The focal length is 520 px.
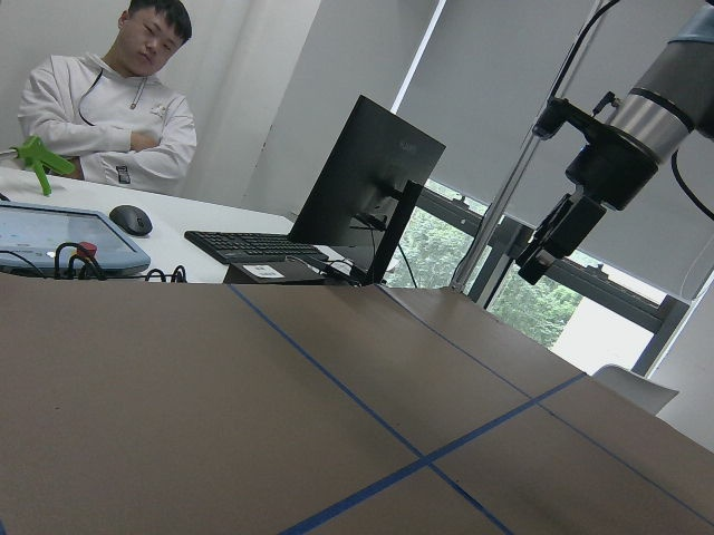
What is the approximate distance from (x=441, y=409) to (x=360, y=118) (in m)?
0.576

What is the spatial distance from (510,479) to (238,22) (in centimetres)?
229.5

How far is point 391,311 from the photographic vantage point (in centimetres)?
101.9

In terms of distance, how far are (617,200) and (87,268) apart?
73.5 centimetres

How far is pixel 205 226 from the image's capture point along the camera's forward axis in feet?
4.402

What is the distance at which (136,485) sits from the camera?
381 millimetres

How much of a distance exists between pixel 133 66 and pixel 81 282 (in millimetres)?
1285

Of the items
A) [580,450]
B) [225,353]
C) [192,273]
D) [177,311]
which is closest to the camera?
[225,353]

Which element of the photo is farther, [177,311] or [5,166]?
[5,166]

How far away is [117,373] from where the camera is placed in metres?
0.488

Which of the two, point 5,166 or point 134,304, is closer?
point 134,304

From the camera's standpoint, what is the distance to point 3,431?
37.3 cm

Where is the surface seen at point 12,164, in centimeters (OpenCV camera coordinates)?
(-75.4, -23.1, 112.9)

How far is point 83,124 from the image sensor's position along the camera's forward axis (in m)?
1.559

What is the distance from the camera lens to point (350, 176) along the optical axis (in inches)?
42.20

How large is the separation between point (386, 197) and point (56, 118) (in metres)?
1.040

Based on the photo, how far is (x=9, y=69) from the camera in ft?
6.296

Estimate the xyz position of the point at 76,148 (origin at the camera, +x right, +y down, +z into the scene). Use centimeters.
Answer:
(-83.1, -35.9, 153.1)

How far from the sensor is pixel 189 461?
0.425m

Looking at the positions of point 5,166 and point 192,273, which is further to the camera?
point 5,166

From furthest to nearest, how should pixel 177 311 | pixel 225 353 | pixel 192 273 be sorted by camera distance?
pixel 192 273 → pixel 177 311 → pixel 225 353

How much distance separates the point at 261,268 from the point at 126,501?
0.701 m

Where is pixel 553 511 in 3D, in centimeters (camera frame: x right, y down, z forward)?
(22.8, 28.0, 60.0)
